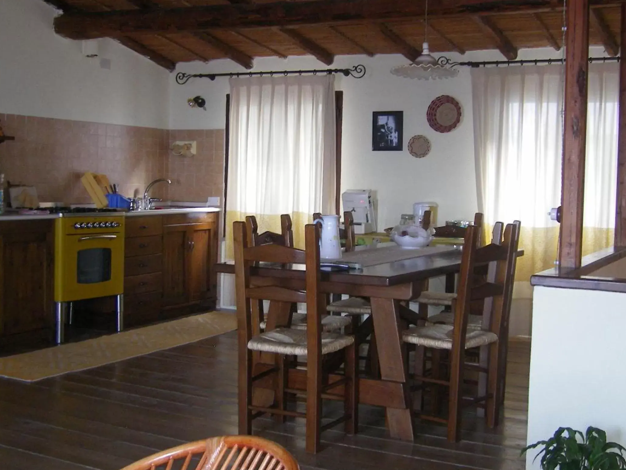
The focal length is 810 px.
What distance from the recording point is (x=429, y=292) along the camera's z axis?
4.90 metres

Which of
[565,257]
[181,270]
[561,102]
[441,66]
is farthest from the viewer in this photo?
[181,270]

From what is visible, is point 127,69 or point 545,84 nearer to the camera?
point 545,84

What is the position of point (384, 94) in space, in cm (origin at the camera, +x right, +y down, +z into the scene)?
(61, -120, 698)

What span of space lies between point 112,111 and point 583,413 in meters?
5.37

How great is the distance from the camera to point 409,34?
652 cm

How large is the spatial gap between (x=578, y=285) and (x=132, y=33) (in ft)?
15.2

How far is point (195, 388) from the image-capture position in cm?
467

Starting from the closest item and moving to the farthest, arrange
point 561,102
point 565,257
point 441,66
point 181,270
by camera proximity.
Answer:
point 565,257 < point 441,66 < point 561,102 < point 181,270

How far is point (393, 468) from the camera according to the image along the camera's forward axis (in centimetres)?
344

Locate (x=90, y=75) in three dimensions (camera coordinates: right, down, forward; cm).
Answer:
(-193, -138, 707)

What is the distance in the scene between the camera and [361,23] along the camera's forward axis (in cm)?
600

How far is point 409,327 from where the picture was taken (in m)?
4.23

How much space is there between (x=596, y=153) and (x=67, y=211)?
396 centimetres

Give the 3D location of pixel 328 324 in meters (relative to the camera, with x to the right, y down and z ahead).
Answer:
(0.08, 0.45, 4.11)

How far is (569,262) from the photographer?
340 cm

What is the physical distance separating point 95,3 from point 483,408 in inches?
179

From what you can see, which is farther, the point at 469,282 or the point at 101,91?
the point at 101,91

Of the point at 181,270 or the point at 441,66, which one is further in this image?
the point at 181,270

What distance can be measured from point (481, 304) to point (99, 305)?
306cm

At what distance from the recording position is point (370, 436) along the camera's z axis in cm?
387

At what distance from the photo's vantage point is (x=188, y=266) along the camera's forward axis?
7259 millimetres

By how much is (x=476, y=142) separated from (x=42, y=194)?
139 inches
